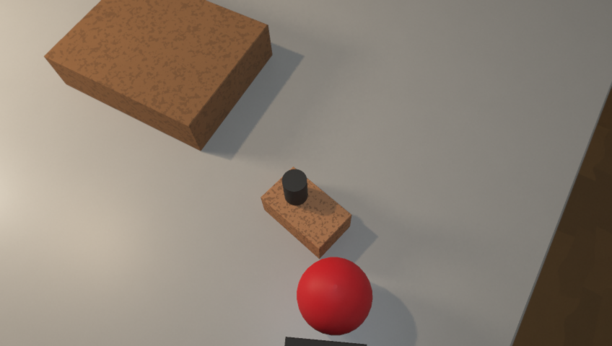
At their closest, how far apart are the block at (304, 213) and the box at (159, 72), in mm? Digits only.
88
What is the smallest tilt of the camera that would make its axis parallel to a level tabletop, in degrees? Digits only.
63
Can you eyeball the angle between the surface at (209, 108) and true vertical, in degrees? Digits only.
0
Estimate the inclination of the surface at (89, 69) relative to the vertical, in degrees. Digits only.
90
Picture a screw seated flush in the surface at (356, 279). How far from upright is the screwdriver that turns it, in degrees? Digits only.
38
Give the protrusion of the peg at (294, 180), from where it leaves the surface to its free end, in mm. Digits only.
28
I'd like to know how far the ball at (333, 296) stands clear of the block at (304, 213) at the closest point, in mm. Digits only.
10
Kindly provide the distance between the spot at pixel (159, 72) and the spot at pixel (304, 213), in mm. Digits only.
192
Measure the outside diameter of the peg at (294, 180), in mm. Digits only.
20
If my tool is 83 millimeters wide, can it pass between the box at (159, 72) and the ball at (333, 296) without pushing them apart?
Yes.
